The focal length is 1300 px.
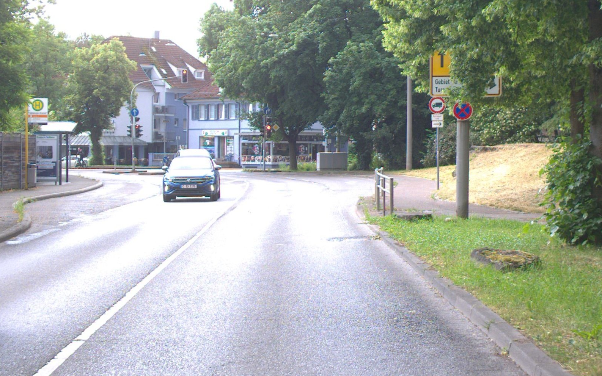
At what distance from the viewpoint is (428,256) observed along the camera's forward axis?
59.0ft

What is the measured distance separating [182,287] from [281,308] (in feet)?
7.67

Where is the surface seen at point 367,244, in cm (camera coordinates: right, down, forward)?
(112, 95, 2192)

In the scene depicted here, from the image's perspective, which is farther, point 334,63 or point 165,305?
point 334,63

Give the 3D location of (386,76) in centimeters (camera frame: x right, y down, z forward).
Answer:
(509, -661, 7751)

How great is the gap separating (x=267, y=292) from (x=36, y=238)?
11291mm

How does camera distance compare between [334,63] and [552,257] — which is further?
[334,63]

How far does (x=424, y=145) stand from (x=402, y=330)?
66.9m

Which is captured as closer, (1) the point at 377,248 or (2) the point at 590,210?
(2) the point at 590,210

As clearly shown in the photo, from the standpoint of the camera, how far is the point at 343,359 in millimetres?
9657

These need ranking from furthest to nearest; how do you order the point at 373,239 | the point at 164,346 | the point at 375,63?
the point at 375,63 → the point at 373,239 → the point at 164,346

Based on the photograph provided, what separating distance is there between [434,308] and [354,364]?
3.46 metres

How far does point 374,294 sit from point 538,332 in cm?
409

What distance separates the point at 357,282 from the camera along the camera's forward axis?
50.5ft

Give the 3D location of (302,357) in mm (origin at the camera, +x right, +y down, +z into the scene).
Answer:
(12, 1263, 9764)

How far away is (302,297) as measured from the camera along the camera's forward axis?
45.3ft

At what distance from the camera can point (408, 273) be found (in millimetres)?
16512

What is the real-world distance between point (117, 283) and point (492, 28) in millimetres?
6436

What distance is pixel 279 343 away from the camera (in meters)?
10.4

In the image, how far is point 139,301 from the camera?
13.4 m

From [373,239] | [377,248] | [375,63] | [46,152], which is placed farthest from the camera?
[375,63]

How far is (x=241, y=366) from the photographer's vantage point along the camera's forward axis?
9.23 m

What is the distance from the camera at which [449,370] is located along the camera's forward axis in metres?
9.18
